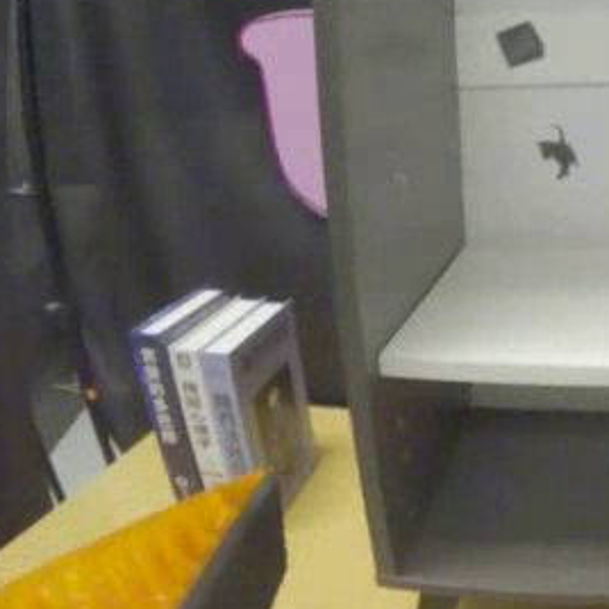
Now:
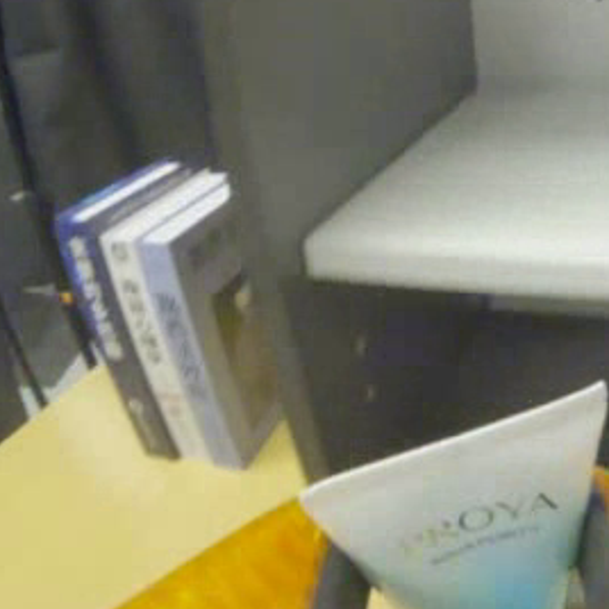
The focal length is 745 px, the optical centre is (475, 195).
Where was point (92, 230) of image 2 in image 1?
[161, 341]
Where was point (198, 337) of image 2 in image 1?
[244, 427]
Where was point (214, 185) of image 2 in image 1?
[253, 307]
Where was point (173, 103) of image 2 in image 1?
[199, 241]
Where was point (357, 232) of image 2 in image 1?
[410, 346]
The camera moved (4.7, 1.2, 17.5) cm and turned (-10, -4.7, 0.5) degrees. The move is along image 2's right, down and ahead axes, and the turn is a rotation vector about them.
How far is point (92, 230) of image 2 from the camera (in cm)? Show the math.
In image 1: (161, 341)
Lens distortion: too large to triangulate
Estimated depth ≈ 49.4 cm
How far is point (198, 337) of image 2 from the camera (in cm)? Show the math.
In image 1: (244, 427)
Lens distortion: too large to triangulate
Estimated depth ≈ 50.7 cm
